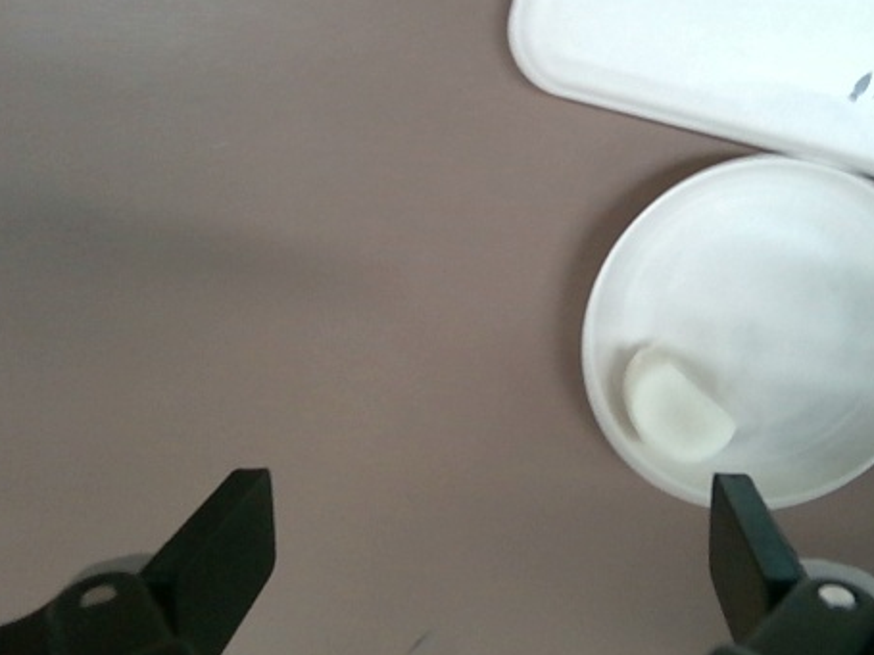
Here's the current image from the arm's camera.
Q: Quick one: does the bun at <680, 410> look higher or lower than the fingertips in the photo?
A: higher
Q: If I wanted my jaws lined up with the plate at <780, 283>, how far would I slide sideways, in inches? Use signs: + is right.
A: 6
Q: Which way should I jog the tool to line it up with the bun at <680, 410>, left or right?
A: right
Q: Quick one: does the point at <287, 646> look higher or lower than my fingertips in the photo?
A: lower
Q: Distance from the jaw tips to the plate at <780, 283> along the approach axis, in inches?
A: 10
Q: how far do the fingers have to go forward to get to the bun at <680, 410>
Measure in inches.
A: 10
